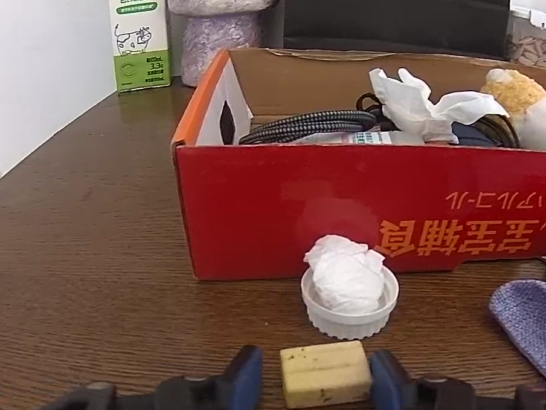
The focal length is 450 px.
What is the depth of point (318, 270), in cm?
18.0
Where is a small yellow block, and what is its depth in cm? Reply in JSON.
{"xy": [329, 373], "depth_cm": 15.6}
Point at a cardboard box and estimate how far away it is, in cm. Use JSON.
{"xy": [433, 207], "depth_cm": 19.9}
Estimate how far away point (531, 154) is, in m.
0.185
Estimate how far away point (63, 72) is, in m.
0.602
